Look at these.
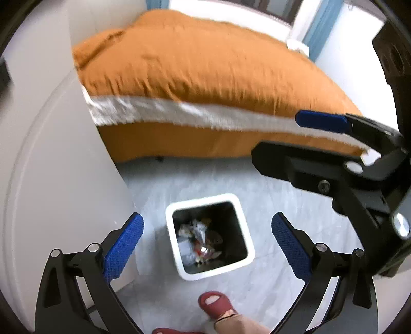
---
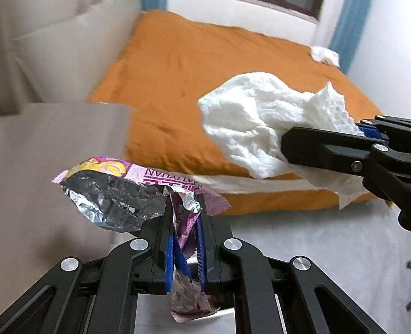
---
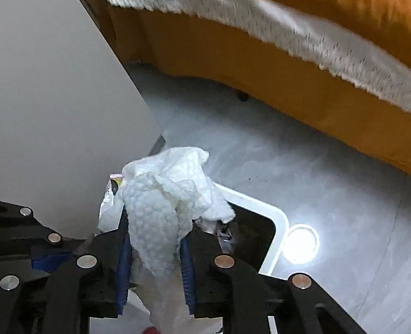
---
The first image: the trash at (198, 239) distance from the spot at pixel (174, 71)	585 mm
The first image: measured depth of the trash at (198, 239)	577 mm
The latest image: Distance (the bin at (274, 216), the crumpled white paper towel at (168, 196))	260 mm
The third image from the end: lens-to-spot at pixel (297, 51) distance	1203 mm
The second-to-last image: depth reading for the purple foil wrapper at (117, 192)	128 mm
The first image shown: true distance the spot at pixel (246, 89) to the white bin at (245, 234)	424 mm
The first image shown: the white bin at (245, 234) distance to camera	399 mm
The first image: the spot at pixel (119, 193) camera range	424 mm
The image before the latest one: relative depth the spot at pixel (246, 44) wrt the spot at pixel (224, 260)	1470 mm
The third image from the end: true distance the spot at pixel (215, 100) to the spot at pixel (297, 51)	1739 mm
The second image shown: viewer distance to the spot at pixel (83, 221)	209 mm
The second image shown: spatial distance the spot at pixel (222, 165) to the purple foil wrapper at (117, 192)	638 mm
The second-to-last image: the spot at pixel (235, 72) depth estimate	1132 mm
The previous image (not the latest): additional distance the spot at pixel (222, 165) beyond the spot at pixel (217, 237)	665 mm
